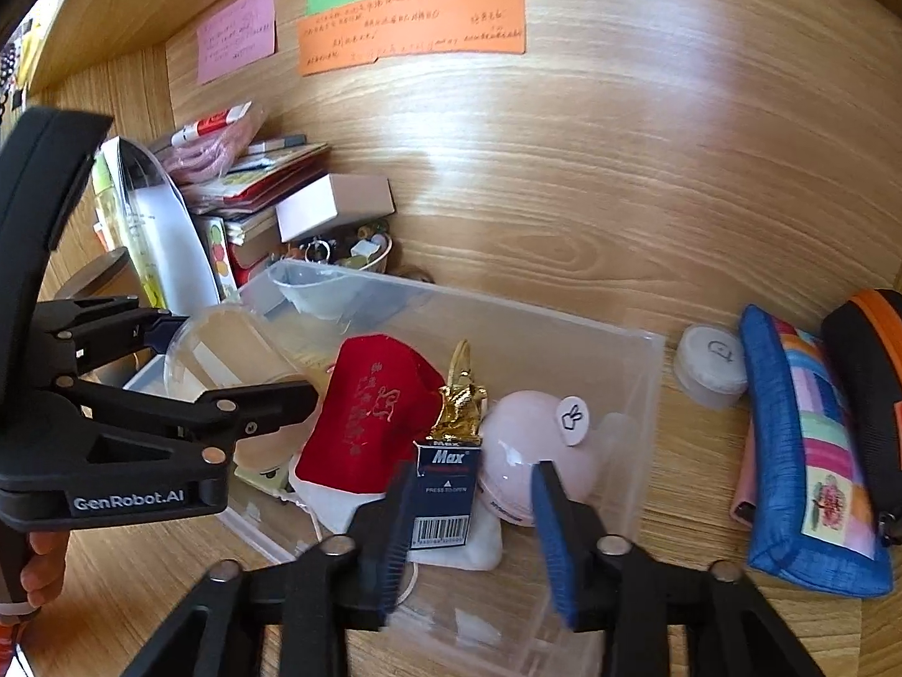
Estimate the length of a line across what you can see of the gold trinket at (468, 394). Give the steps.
True size ≈ 2.1 cm
Edges: (441, 388), (487, 399)
Size in the image = √((487 - 441)² + (399 - 388)²) = 47 px
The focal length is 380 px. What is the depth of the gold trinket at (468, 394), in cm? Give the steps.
Depth = focal length · true size / size in the image = 380 · 2.1 / 47 = 17.0 cm
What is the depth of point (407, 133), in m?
0.256
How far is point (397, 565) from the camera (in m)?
0.078
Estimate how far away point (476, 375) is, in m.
0.232
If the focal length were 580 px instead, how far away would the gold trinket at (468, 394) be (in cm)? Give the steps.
Depth = focal length · true size / size in the image = 580 · 2.1 / 47 = 25.9 cm
